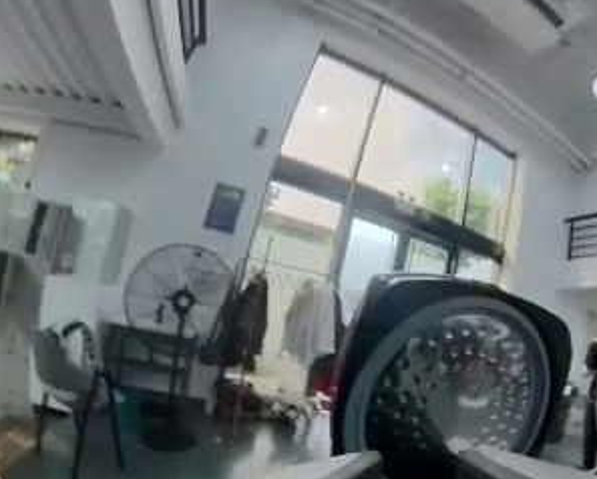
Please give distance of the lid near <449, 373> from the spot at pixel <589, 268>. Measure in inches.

Roughly 204.2 inches.

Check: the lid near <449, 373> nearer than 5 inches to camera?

no

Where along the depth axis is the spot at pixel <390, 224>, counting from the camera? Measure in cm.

Looks like 366.1 centimeters.

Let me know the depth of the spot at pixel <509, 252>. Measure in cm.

Estimated at 381.2 centimeters.

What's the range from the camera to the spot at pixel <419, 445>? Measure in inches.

8.6 inches.

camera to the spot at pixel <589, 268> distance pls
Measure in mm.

About 3244 millimeters.

